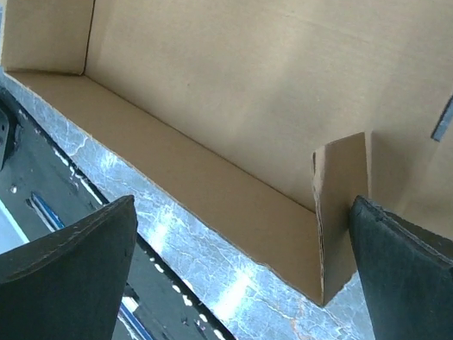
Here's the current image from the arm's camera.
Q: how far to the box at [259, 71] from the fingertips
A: 3.5 in, roughly.
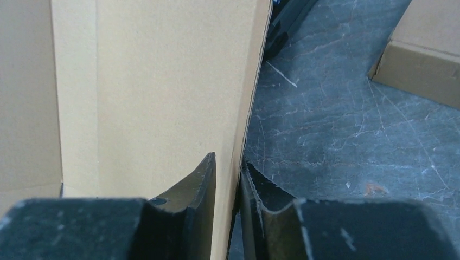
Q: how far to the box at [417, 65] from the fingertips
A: 7.3 in, roughly.
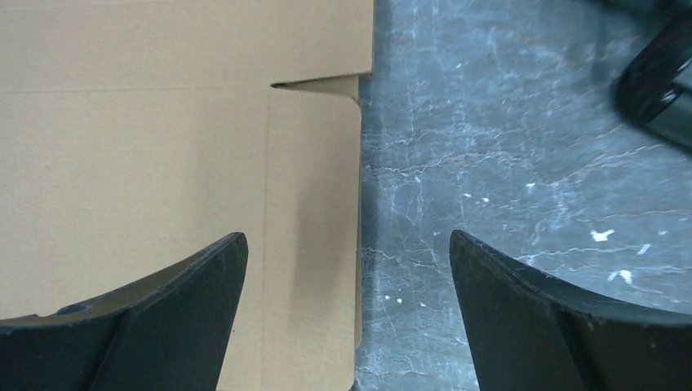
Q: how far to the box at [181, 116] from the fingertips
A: 5.6 in, roughly.
